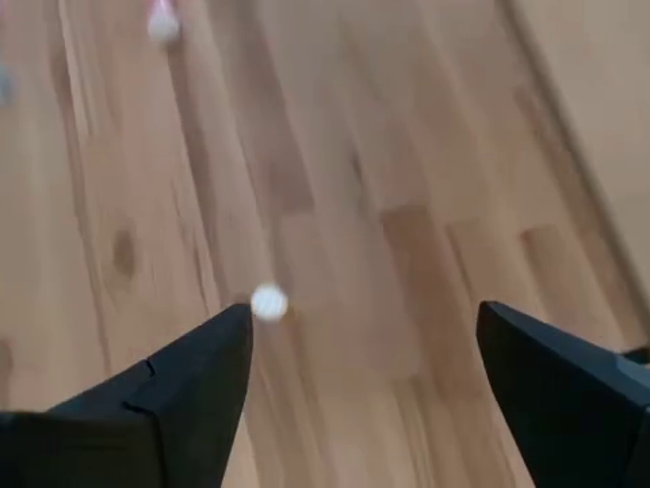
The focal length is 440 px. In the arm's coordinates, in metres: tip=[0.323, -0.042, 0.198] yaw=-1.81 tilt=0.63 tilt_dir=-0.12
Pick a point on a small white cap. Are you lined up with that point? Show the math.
Small white cap: at (270, 302)
Spot straight below the gripper: (370, 347)
Gap right in the image ≈ -0.073 m
Gap up in the image ≈ 0.032 m
Image right, in the arm's axes = (cos(yaw), sin(yaw)) = (cos(-1.81), sin(-1.81)) = (-0.237, -0.972)
Image up, in the arm's axes = (-sin(yaw), cos(yaw)) = (0.972, -0.237)
Move = gap right × image right + gap up × image up = -0.073 × (-0.237, -0.972) + 0.032 × (0.972, -0.237) = (0.048, 0.063) m
New position = tip + move = (0.323, -0.042) + (0.048, 0.063) = (0.371, 0.021) m
Distance to move = √(0.048² + 0.063²) = 0.079 m
Lined up (within 0.02 m)? 0.079 ≥ 0.02, so no
